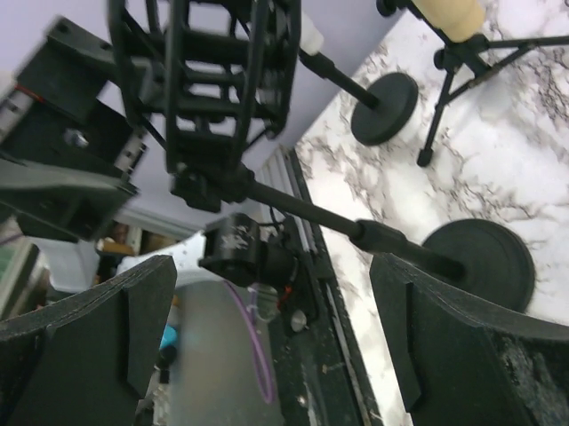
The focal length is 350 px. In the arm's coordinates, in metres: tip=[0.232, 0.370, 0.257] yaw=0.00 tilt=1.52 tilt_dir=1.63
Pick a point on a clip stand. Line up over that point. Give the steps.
Clip stand: pixel (455, 55)
Where the gripper would land: (517, 349)
Offset right in the picture ≈ 0.069 m, after correcting for the viewing angle (in raw pixels, the point is left of the landing spot)
Offset up in the picture ≈ 0.254 m
Picture right, in the arm's axes = (cos(yaw), sin(yaw)) = (cos(0.00), sin(0.00)) = (1.000, 0.000)
Picture up, in the arm's axes = (-sin(yaw), cos(yaw)) = (0.000, 1.000)
Move = offset right × picture right + offset up × picture up = 0.069 × (1.000, 0.000) + 0.254 × (0.000, 1.000) = (0.069, 0.254) m
New position = tip + move = (0.232, 0.370) + (0.069, 0.254) = (0.301, 0.624) m
Length of the move = √(0.069² + 0.254²) = 0.263 m
Lined up to begin with (within 0.02 m)? 0.263 ≥ 0.02, so no
